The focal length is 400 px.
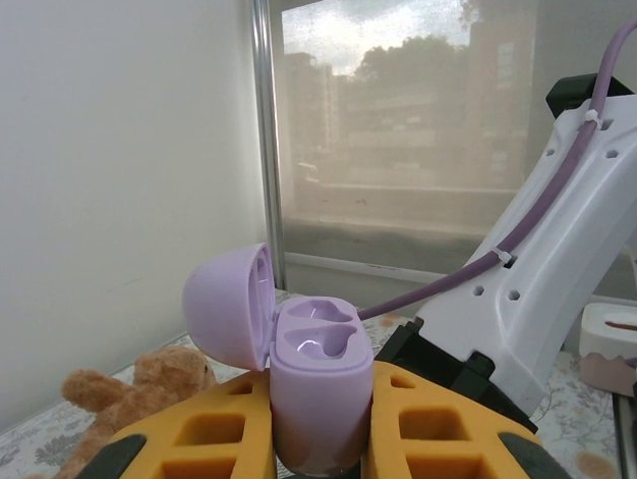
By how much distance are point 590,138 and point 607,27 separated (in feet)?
1.98

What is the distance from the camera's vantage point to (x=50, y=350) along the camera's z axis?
64.6 centimetres

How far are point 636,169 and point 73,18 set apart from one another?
758 mm

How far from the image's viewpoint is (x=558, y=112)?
0.26 metres

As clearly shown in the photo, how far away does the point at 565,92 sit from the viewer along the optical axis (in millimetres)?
256

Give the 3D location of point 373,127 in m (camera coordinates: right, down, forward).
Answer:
(0.124, -0.250, 0.899)

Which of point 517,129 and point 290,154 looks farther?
point 290,154

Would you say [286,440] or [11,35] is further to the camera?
[11,35]

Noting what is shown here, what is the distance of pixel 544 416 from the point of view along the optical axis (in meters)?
0.54

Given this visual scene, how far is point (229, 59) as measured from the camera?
0.90m

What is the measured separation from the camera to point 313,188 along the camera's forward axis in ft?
3.35

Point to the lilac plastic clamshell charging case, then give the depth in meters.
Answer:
(316, 387), 0.068 meters

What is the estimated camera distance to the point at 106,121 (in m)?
0.68

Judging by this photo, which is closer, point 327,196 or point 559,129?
point 559,129

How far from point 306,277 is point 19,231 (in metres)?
0.66

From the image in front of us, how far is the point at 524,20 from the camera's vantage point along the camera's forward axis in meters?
0.70

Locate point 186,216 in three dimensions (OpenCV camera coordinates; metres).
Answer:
(-0.281, -0.049, 0.850)

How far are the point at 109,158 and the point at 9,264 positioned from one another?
231mm
